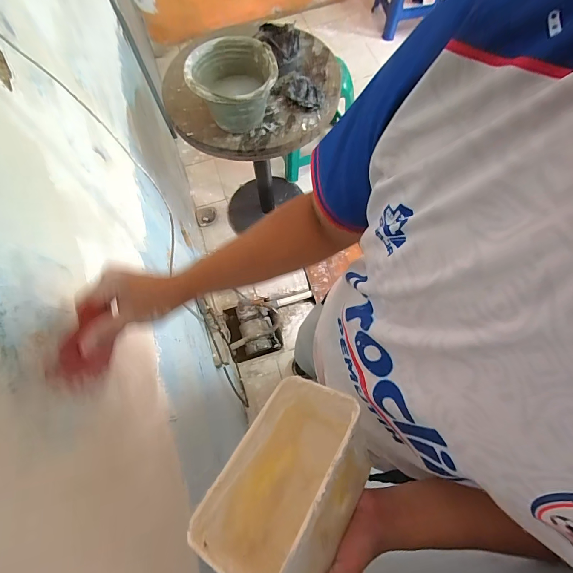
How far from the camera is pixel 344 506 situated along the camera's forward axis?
1.259 feet

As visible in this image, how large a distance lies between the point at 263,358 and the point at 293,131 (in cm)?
93.3

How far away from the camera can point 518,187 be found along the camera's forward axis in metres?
0.18

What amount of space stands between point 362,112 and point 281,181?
1611 mm

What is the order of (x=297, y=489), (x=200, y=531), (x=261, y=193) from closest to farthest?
(x=200, y=531)
(x=297, y=489)
(x=261, y=193)

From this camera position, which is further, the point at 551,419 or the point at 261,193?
the point at 261,193

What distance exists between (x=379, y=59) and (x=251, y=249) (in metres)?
2.42

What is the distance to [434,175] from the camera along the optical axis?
0.21 metres

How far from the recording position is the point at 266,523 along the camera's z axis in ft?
1.34

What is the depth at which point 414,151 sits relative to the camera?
224 mm

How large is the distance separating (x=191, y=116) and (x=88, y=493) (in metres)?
1.05

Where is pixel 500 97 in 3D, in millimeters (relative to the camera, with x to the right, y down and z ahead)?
(119, -105, 187)

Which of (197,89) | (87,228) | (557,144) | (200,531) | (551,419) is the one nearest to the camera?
(557,144)

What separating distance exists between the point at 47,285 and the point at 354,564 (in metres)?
0.47

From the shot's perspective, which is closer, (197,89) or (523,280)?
(523,280)

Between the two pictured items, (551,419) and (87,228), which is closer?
(551,419)

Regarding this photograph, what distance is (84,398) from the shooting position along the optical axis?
0.40 meters

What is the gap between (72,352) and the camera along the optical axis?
37.1 cm

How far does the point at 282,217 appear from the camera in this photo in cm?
45.1

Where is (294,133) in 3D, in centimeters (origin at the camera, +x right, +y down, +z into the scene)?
(2.5, -47.5, 103.9)

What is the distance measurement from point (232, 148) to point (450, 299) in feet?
3.13

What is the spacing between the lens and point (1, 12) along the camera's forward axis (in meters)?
0.48

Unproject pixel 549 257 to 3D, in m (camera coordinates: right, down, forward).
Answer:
(0.133, -0.015, 0.170)
